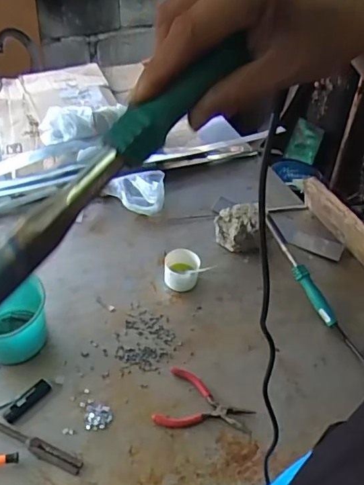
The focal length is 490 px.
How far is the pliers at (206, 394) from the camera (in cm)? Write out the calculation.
Edges: (151, 418), (254, 412)
Physical span parallel to the image plane ≈ 16.2 cm
Span in the image = √((254 − 151)² + (418 − 412)²) = 103 px
Depth = focal length × physical span / span in the image = 490 × 16.2 / 103 = 77.1 cm
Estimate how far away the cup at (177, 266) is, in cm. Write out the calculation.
Edges: (182, 248), (182, 292)
Physical span parallel to the image plane ≈ 8.5 cm
Span in the image = 292 − 248 = 44 px
Depth = focal length × physical span / span in the image = 490 × 8.5 / 44 = 94.7 cm
